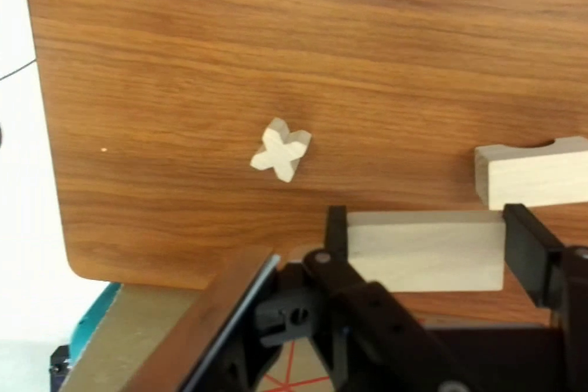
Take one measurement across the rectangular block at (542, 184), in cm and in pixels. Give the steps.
Actual span ≈ 3.1 cm
Opposite edges: (539, 147), (544, 205)
Apparent span = √((544 − 539)² + (205 − 147)²) = 58 px
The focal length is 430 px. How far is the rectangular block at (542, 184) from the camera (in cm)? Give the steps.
Depth = focal length × actual span / apparent span = 430 × 3.1 / 58 = 23.0 cm
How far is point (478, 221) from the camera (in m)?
0.171
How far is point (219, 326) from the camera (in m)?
0.093
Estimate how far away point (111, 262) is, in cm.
29.7
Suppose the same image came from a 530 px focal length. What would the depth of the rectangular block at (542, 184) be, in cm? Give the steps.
Depth = focal length × actual span / apparent span = 530 × 3.1 / 58 = 28.3 cm
